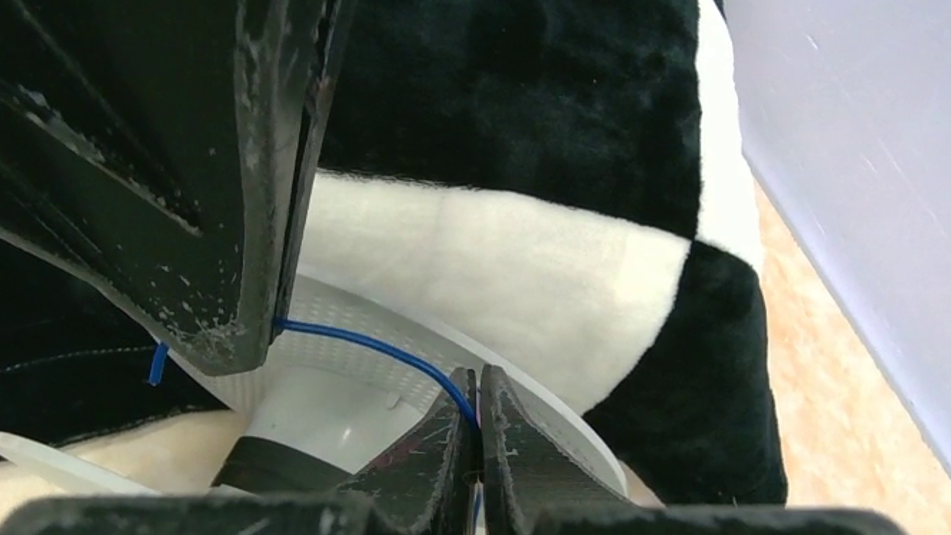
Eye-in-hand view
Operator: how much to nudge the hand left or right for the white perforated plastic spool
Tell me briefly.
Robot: Approximately 49 millimeters to the left.
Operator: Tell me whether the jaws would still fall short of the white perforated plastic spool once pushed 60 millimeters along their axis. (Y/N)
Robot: N.
